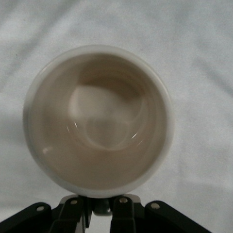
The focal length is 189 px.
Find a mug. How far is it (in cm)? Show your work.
Position in the image: (98, 119)
Opposite edges: (45, 68), (151, 174)
Size in pixels = sqrt((151 - 45)**2 + (174 - 68)**2) = 150 px
True size ~ 16.5 cm
Distance from the camera = focal length * true size / size in pixels = 189 * 16.5 / 150 = 20.8 cm
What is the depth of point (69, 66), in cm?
15.4
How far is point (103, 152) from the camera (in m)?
0.18
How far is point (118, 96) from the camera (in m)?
0.19
